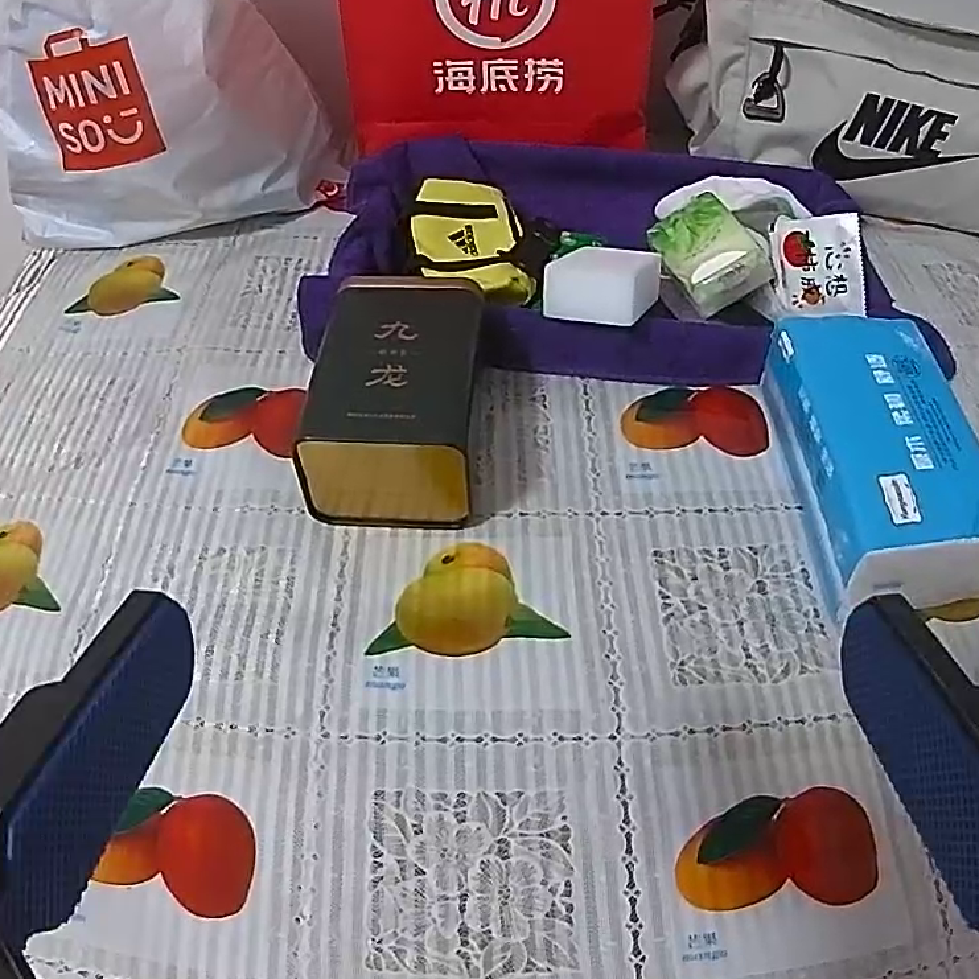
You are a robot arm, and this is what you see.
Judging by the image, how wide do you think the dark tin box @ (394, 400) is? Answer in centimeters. 7.7 centimeters
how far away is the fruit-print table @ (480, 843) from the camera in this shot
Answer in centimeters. 27.3 centimeters
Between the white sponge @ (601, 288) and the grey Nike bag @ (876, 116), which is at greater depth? the grey Nike bag
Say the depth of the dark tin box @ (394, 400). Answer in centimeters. 36.4 centimeters
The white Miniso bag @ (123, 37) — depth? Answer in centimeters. 43.4 centimeters
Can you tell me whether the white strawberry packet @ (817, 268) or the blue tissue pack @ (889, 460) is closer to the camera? the blue tissue pack
